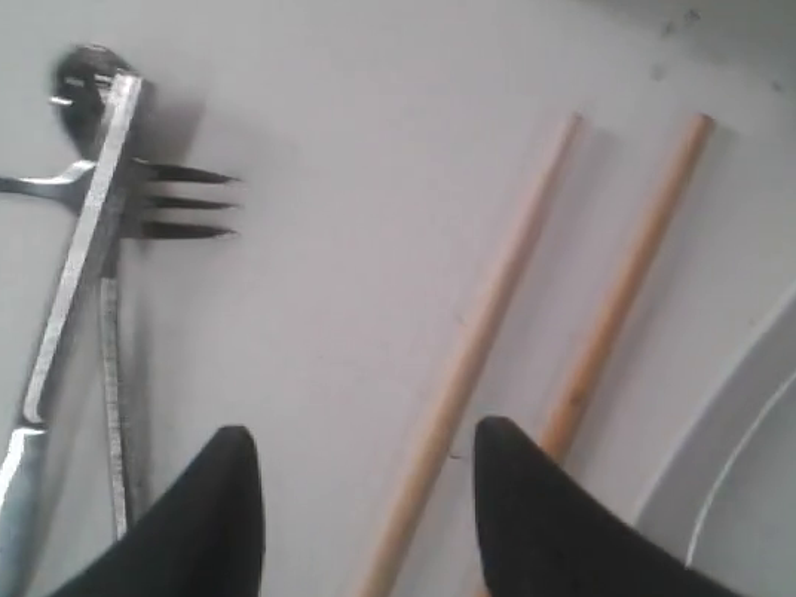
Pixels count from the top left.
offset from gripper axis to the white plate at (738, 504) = right by 0.118 metres; down by 0.056 metres
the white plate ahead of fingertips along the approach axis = 0.087 metres
